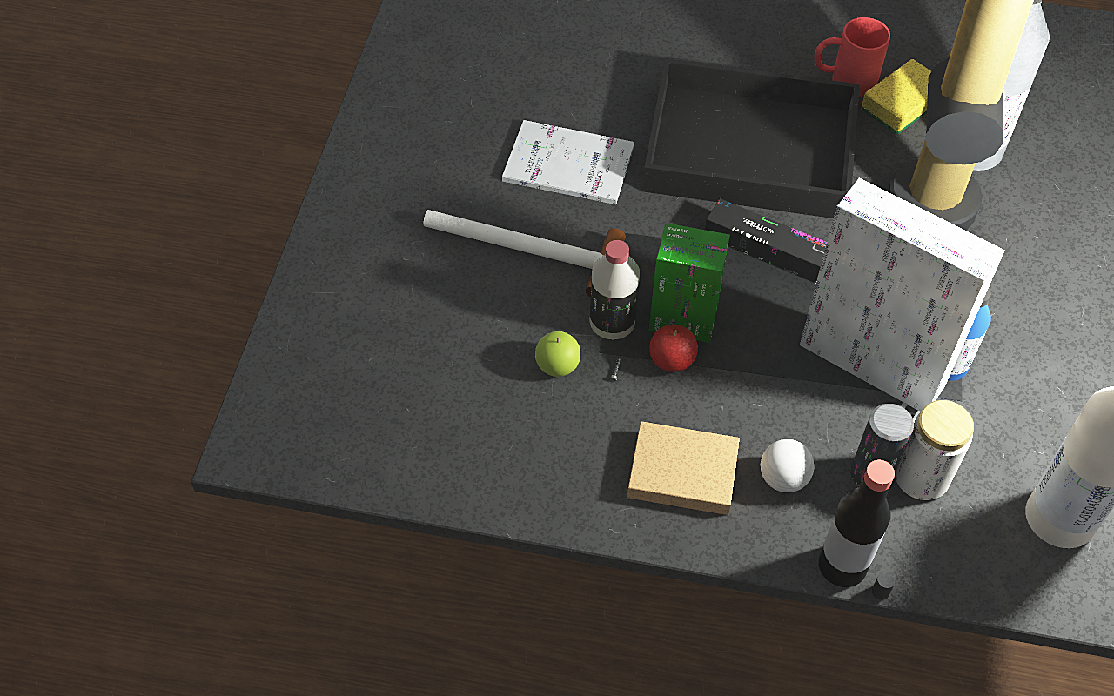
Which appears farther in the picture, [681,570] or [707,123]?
[707,123]

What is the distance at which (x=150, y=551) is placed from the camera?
2.45 m

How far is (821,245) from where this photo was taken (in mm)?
1920

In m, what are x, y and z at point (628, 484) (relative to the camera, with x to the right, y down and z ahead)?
(0.091, 0.173, 1.748)

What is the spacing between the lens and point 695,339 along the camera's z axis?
1823 millimetres

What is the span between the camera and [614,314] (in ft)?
5.99

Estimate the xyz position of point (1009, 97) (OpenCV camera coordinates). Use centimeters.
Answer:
(63.6, -35.3, 193.1)

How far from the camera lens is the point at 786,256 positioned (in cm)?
191.9

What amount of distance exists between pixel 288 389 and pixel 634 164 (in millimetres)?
622

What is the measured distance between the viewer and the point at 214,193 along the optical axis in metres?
2.93

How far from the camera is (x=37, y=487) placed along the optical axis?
252.3 centimetres

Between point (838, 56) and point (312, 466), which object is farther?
point (838, 56)

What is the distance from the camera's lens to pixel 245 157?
2.99 m

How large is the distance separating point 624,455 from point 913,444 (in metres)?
0.36

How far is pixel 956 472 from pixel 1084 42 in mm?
898

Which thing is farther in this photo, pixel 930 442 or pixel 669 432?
pixel 669 432

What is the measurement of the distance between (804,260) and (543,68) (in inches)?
21.83
